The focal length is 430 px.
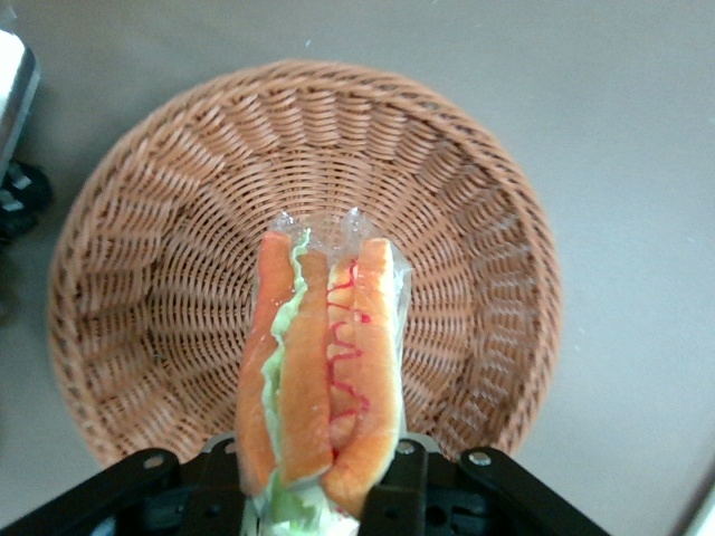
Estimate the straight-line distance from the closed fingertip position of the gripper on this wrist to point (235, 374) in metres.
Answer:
0.143

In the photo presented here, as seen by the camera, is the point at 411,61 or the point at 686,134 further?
the point at 686,134

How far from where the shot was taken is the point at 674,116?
31.5 centimetres

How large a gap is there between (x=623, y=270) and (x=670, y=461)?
0.566 ft

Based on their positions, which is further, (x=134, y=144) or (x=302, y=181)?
(x=302, y=181)

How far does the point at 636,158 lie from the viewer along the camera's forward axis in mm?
316

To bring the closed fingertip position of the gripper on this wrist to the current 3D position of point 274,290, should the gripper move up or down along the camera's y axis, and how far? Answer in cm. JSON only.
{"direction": "up", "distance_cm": 4.7}

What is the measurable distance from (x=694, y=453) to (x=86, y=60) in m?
0.536

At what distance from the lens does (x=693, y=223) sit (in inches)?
12.99

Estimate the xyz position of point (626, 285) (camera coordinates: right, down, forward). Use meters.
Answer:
(0.204, 0.009, 0.330)

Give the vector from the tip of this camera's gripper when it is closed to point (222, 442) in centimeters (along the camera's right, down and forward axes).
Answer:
(-2.6, -0.6, -4.5)

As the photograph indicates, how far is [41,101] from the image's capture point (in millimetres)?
261

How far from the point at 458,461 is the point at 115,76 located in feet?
0.945

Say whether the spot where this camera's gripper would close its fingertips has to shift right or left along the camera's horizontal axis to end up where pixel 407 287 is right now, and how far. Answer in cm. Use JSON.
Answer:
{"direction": "right", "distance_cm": 3.8}

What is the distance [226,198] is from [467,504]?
0.740 feet

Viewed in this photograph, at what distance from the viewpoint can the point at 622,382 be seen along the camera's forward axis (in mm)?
343

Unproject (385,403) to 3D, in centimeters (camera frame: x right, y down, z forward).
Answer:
(0.7, 3.3, 11.2)

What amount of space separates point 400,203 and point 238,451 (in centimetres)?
20.4

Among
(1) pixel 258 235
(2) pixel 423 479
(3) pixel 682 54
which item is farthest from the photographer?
(3) pixel 682 54

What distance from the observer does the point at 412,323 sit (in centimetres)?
29.1

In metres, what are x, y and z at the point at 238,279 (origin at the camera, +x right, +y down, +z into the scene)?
(-0.079, 0.004, 0.280)

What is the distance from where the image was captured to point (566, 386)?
0.336 meters

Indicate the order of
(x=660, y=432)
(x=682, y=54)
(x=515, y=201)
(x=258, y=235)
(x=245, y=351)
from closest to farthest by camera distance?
1. (x=245, y=351)
2. (x=515, y=201)
3. (x=258, y=235)
4. (x=682, y=54)
5. (x=660, y=432)

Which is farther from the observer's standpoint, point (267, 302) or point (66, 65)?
point (66, 65)

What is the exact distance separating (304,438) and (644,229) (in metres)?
0.328

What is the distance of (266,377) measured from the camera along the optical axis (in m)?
0.118

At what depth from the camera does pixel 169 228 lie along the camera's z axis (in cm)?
27.1
